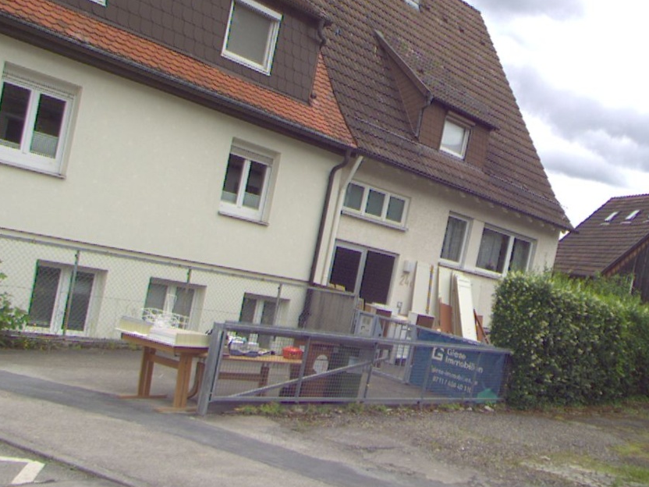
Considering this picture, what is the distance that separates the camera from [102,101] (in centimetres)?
1361

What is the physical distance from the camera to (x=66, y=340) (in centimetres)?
1153

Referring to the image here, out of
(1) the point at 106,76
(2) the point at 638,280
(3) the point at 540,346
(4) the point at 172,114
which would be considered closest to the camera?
(3) the point at 540,346

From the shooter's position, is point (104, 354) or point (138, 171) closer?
point (104, 354)

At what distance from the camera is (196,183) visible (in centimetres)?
1495

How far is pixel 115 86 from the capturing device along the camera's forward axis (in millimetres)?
13743

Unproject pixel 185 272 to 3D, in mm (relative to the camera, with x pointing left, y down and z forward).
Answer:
(2619, 556, 15061)

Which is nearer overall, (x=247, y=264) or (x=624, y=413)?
(x=624, y=413)

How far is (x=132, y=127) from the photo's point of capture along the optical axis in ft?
46.0

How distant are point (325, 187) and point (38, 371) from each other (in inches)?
334

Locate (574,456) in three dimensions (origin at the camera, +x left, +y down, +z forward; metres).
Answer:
(-3.06, 2.50, 9.04)

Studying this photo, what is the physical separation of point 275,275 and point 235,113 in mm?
3384

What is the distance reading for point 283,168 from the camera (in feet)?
53.3

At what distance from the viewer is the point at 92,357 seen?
11076mm

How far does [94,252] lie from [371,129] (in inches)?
319

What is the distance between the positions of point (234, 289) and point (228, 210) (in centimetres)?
155

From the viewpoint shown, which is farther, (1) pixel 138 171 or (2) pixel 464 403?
(1) pixel 138 171

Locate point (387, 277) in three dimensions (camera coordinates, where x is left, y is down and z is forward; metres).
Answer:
(-1.61, 0.82, 19.22)

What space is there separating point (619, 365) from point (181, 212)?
888cm

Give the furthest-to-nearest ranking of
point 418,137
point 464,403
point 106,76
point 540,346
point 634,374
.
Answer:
point 418,137 → point 634,374 → point 106,76 → point 540,346 → point 464,403

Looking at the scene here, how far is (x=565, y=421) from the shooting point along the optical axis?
12.1m

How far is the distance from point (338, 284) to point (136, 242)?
179 inches

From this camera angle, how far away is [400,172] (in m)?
18.1
